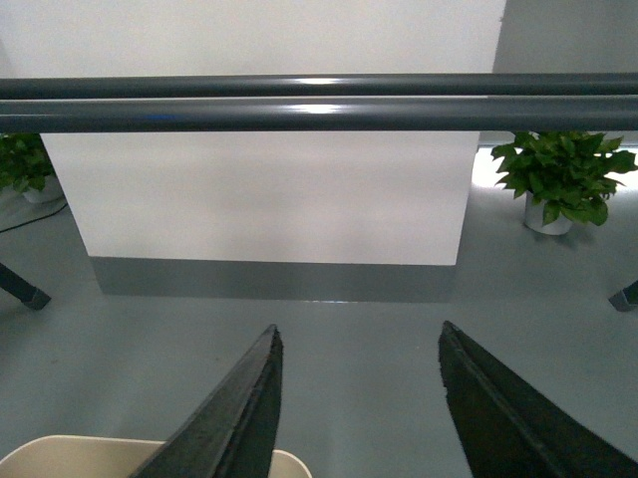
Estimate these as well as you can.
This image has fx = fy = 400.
Q: I want to know how far pixel (619, 140) is from the camera. (in millimeters)
A: 1094 millimetres
Q: I want to know how far pixel (429, 254) is from the camera. (in millimeters)
A: 913 millimetres
Q: I want to know how far pixel (223, 19) is from the camera. (in millimeters)
A: 646 millimetres
Q: I want to know how far pixel (261, 48) is from the camera. (in millimeters)
A: 668 millimetres
Q: I want to know how far pixel (261, 42) is from the camera. (in millimeters)
A: 664 millimetres
Q: I want to know how far pixel (419, 22) is from the camera. (in millimeters)
A: 641 millimetres
Q: Based on this photo, what's the distance between pixel (320, 304) and pixel (429, 254)? (in millimeters)
A: 289 millimetres
Q: Using depth, how far is pixel (261, 42) from pixel (619, 140)? (in millimeters)
A: 1029 millimetres
